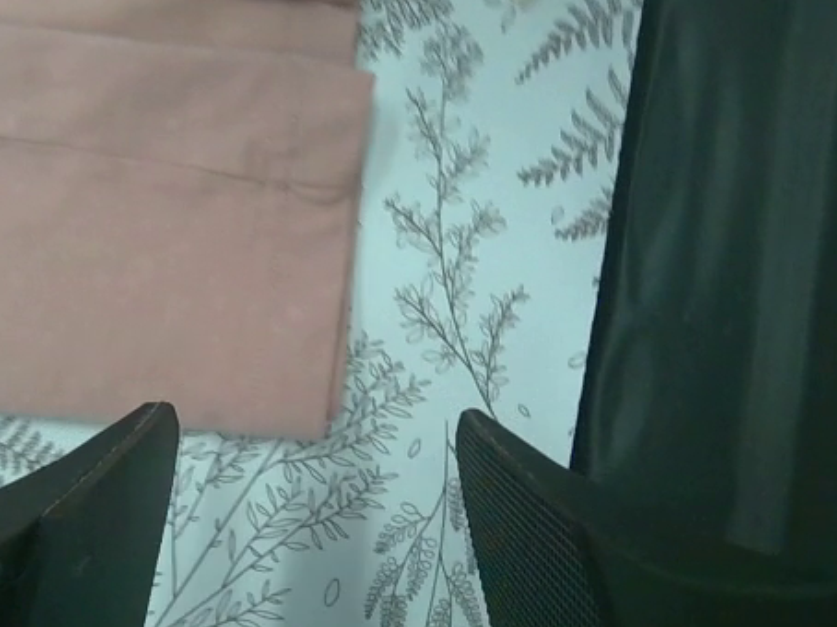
end effector lateral offset to the pink fabric located at x=56, y=120 (m; use signs: + is right): -0.073
the pink fabric located at x=56, y=120 distance to camera (m): 0.203
